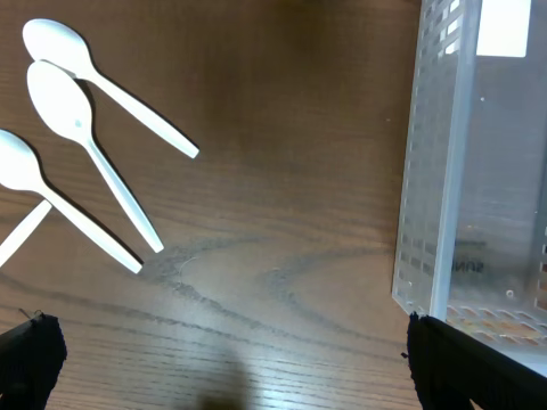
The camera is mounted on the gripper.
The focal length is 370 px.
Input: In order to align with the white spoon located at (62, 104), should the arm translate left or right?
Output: Left
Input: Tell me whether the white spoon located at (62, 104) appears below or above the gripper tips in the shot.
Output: Above
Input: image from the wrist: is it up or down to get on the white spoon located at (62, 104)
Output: Up
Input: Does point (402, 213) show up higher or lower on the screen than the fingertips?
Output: Higher
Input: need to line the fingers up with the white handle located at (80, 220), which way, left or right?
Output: Left
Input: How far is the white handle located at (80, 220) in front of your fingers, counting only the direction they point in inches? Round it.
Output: 7 inches
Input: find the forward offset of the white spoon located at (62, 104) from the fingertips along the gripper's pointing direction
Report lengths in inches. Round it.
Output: 8 inches
